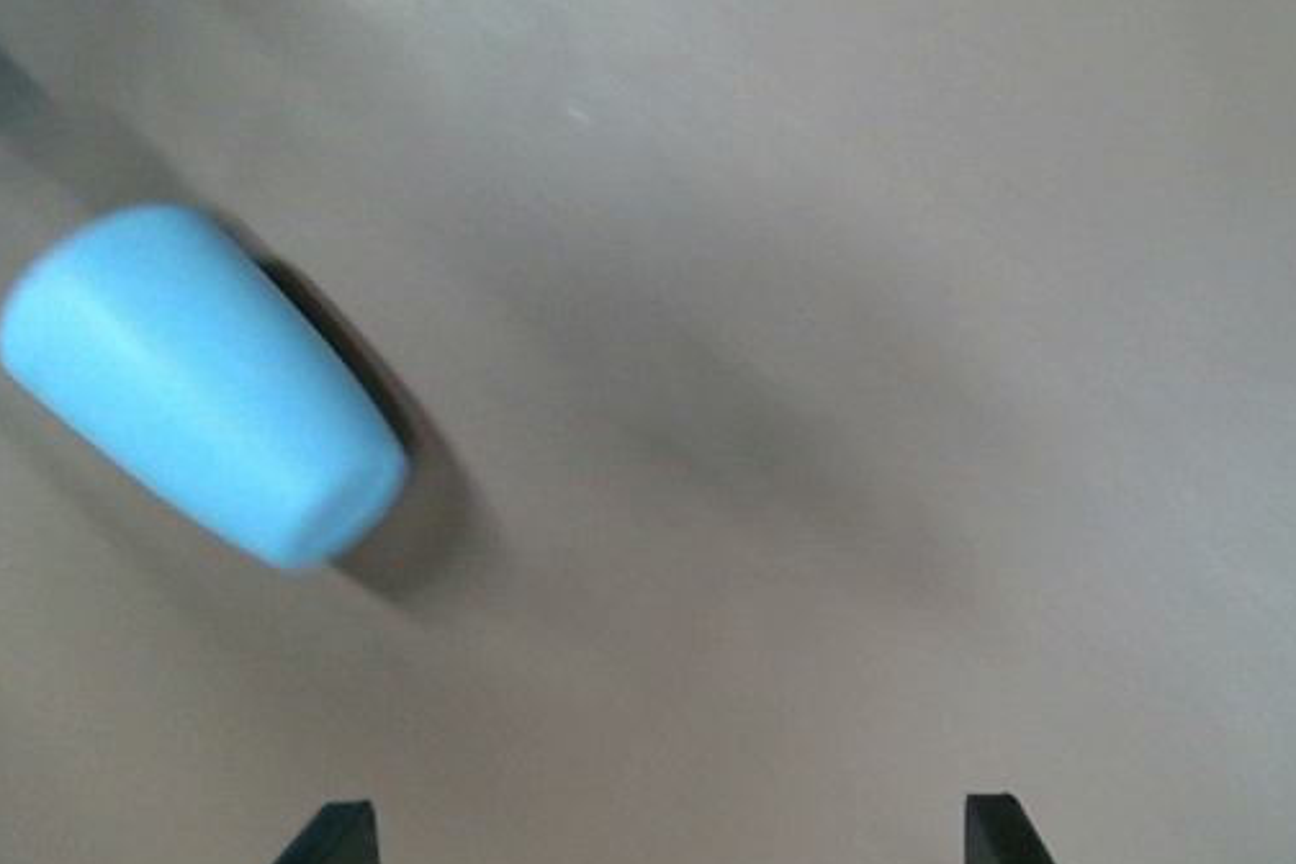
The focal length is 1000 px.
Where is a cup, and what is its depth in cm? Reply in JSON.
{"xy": [194, 381], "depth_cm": 28.3}
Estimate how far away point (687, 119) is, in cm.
30.6
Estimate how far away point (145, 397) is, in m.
0.282
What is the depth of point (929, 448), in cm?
29.2
